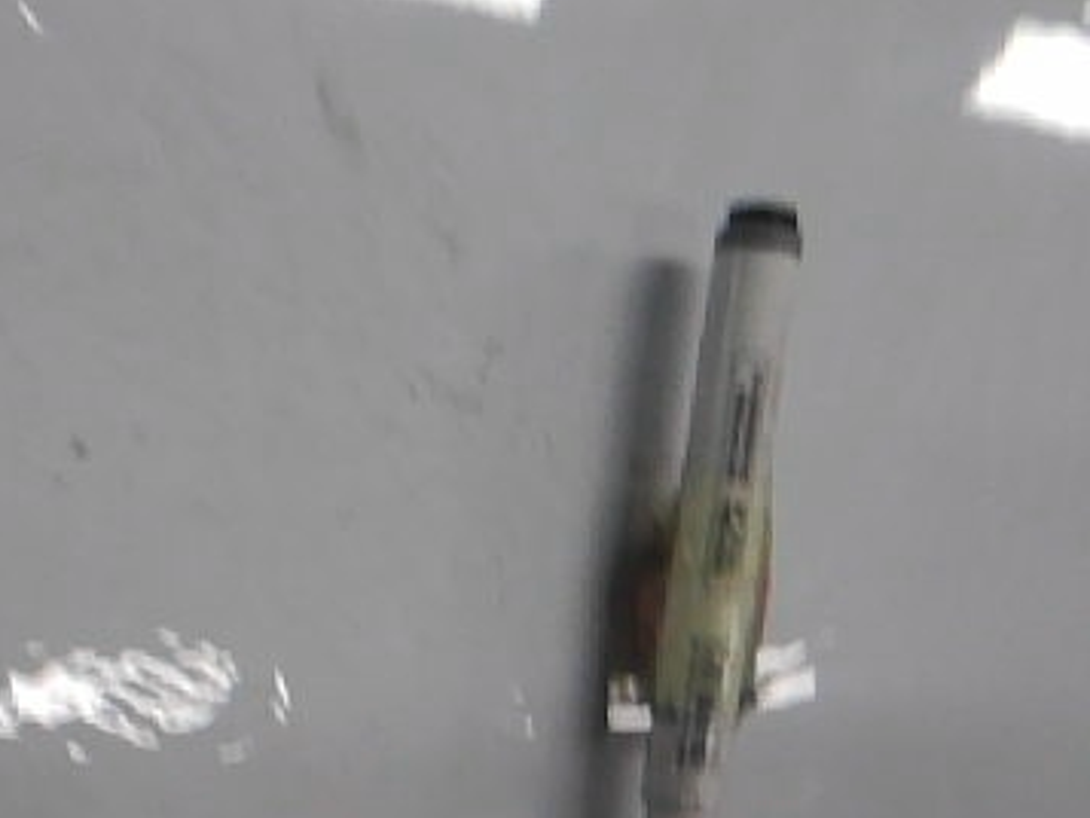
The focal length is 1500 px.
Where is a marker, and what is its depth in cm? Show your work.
Location: (719, 572)
Edge pixels: (671, 569), (764, 581)
Size in the image = √((764 - 671)² + (581 - 569)²) = 94 px
Actual size ≈ 1.6 cm
Distance = focal length × actual size / size in the image = 1500 × 1.6 / 94 = 25.5 cm
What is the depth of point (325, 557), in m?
0.246
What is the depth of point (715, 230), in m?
0.281
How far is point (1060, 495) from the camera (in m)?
0.332
